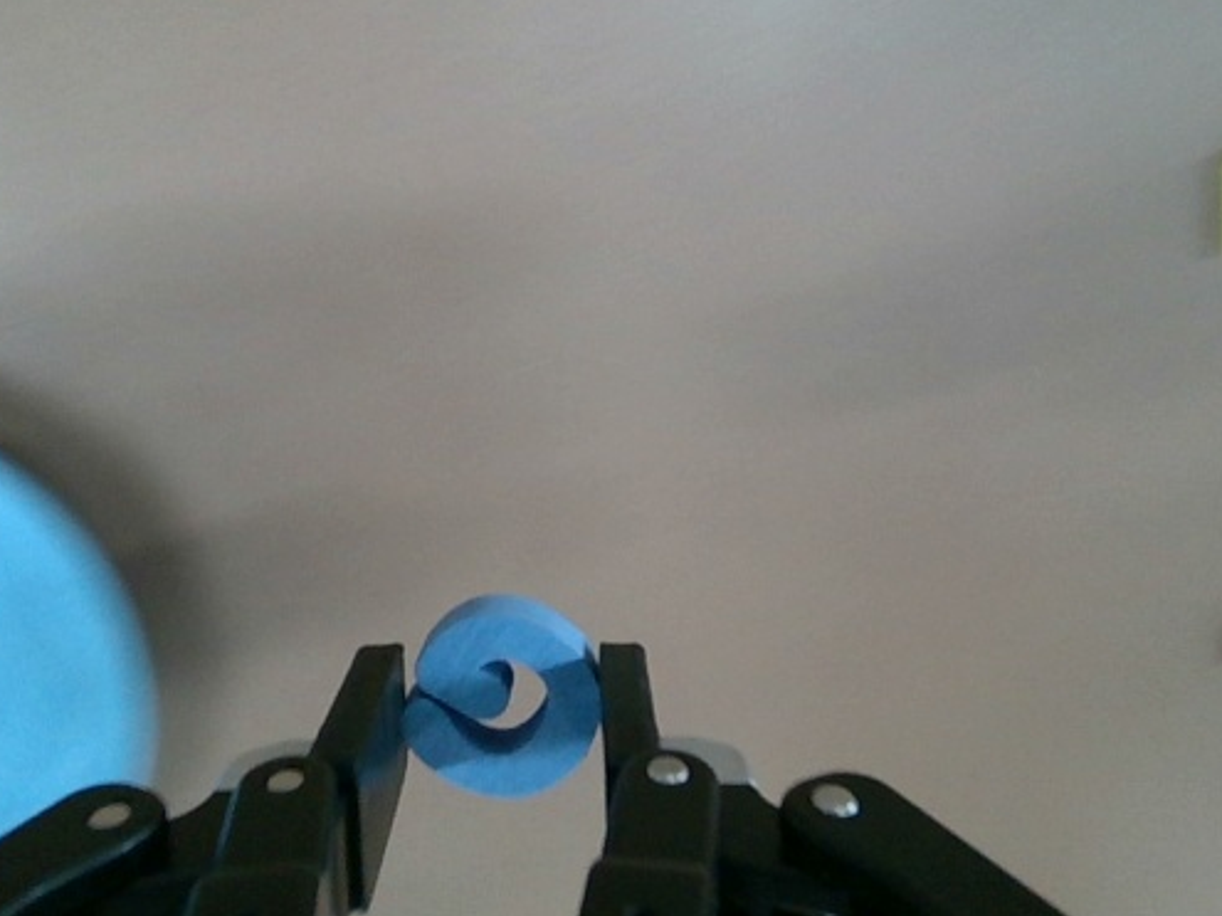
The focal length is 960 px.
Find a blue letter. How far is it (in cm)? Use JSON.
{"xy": [494, 695], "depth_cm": 15.4}
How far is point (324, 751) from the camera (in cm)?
12.3
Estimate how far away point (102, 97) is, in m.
0.270
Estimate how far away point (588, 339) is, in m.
0.299
